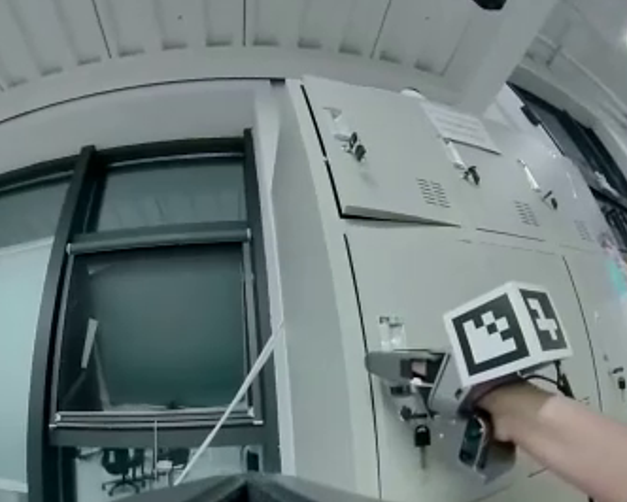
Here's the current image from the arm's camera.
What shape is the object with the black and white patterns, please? It is shaped like a cube.
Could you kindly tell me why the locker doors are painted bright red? They're actually pale grey or off-white.
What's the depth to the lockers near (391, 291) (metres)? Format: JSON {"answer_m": 0.433}
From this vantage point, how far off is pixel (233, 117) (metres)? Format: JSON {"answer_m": 1.546}
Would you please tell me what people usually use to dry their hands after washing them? A towel.
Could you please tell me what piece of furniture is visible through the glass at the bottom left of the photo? It is an office chair.
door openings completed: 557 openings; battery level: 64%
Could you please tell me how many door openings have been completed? 557 door openings have been completed.
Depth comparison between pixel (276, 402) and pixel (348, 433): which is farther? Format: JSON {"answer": "pixel (276, 402)"}
